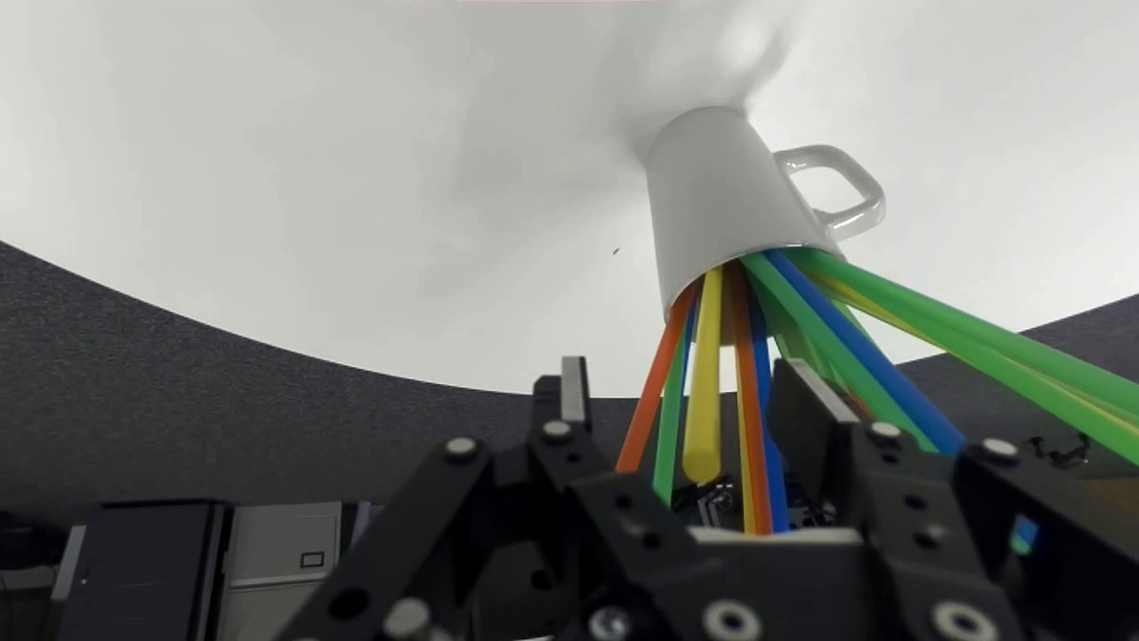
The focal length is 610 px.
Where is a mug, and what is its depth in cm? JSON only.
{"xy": [733, 212], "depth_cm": 27.5}
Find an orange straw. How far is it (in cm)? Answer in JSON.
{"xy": [678, 312], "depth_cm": 28.9}
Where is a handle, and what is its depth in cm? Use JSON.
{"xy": [848, 221], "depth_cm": 28.7}
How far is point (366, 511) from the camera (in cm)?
302.0
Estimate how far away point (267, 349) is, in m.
1.786
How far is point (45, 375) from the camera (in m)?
1.745
